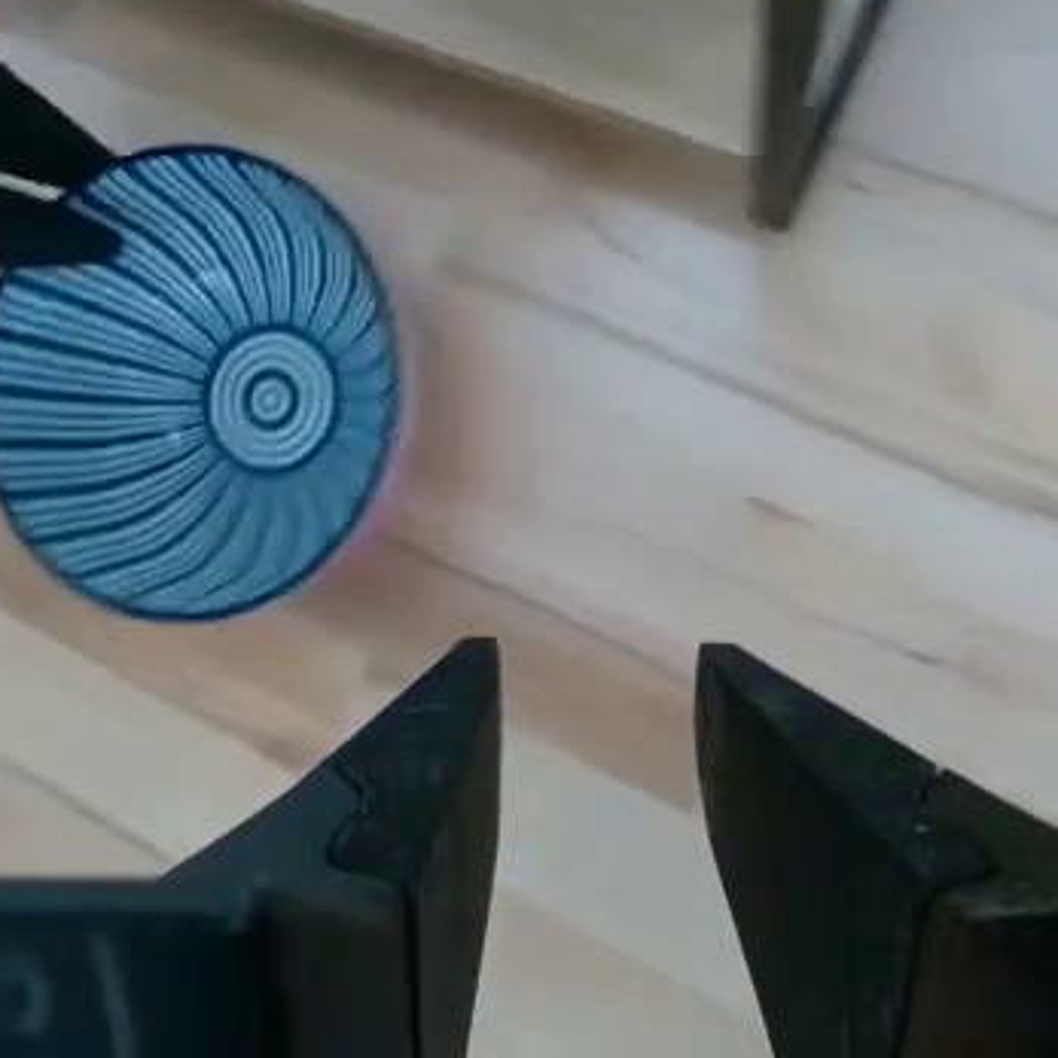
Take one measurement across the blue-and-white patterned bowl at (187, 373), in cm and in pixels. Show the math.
Actual size ≈ 12.4 cm
Edge pixels: (44, 563), (337, 215)
Size in pixels = √((337 − 44)² + (563 − 215)²) = 455 px
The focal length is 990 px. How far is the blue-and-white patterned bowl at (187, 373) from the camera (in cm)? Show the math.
Depth = focal length × actual size / size in pixels = 990 × 12.4 / 455 = 27.0 cm
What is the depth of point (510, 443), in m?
0.288
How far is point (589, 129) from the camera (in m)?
0.282
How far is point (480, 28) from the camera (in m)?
0.247
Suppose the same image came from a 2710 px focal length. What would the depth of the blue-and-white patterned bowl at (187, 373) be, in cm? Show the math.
Depth = focal length × actual size / size in pixels = 2710 × 12.4 / 455 = 73.9 cm
